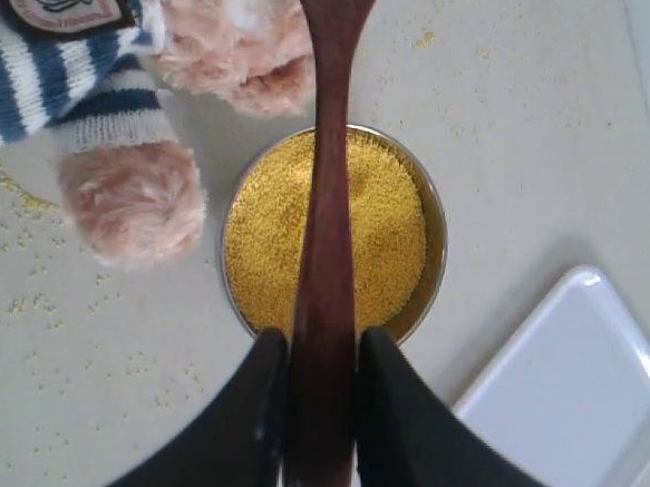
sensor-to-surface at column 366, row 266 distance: 34.6 cm
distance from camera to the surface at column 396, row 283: 34.9 cm
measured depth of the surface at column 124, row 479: 6.6 cm
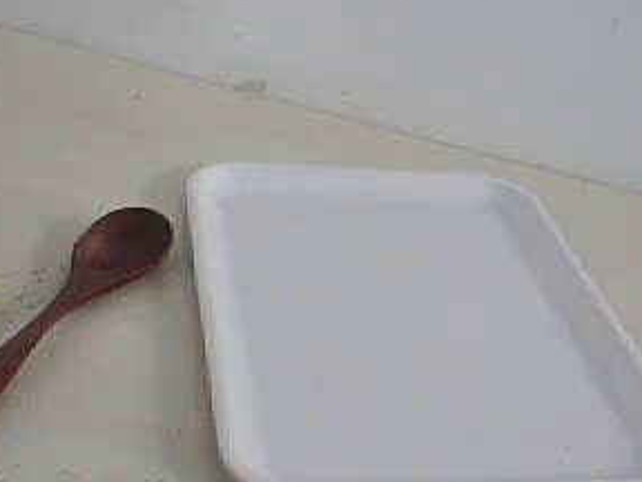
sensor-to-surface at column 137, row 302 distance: 49.5 cm
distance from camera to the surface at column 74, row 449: 40.8 cm
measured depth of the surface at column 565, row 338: 51.5 cm
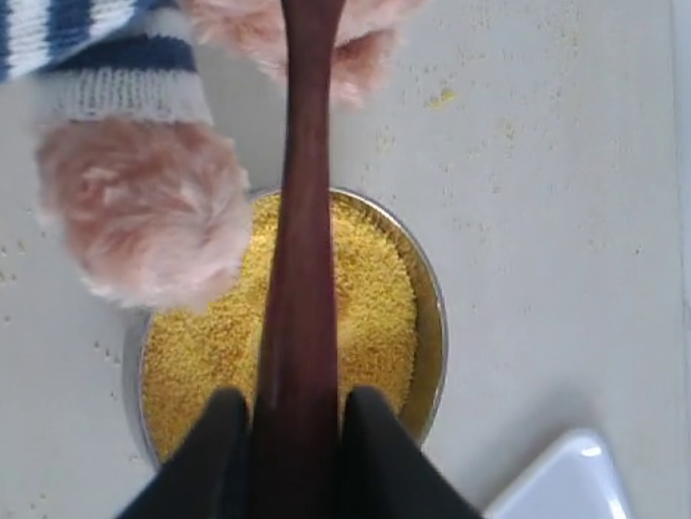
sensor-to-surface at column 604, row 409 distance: 49.7 cm
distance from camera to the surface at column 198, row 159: 16.9 cm
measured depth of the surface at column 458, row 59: 40.8 cm
